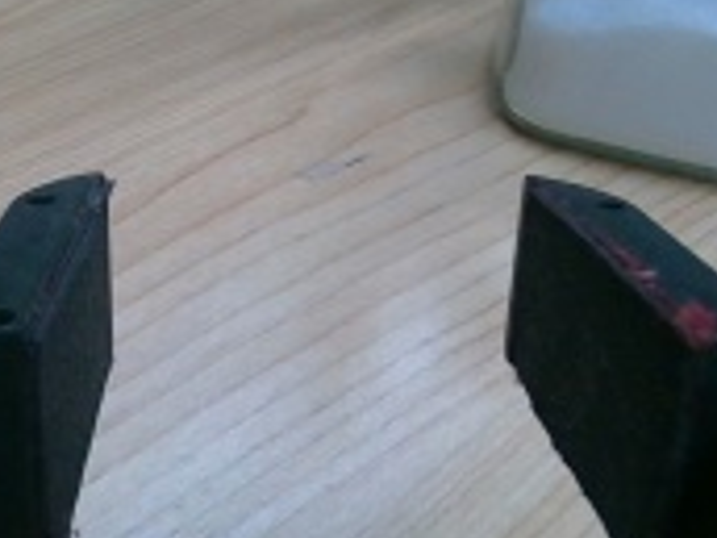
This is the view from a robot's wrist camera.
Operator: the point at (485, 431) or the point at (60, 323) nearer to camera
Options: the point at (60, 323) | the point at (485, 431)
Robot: the point at (60, 323)
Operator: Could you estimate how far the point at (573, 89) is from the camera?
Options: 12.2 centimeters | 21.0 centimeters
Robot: 21.0 centimeters
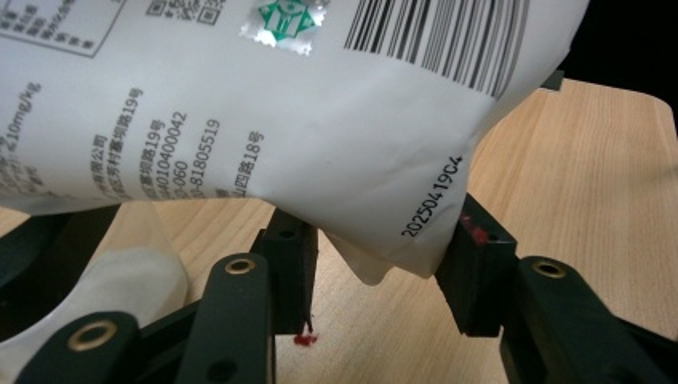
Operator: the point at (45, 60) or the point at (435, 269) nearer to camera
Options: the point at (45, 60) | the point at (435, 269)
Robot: the point at (45, 60)
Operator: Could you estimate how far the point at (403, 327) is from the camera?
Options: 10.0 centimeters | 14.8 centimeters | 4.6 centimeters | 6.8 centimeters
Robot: 14.8 centimeters
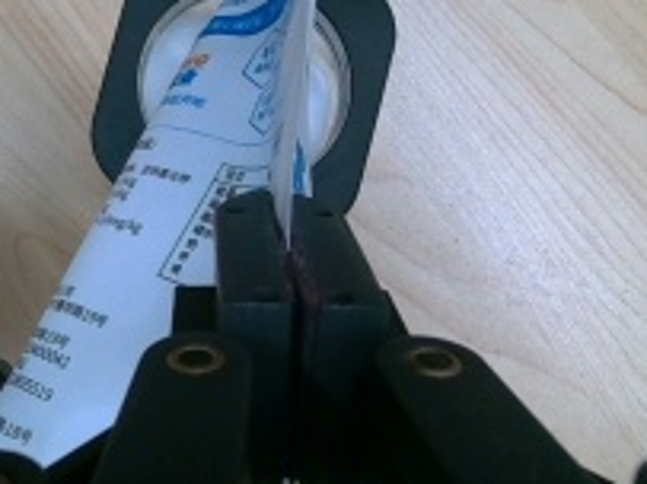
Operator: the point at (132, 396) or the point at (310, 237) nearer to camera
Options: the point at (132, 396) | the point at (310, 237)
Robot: the point at (132, 396)
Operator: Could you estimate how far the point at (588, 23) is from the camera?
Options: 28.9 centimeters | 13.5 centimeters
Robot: 28.9 centimeters
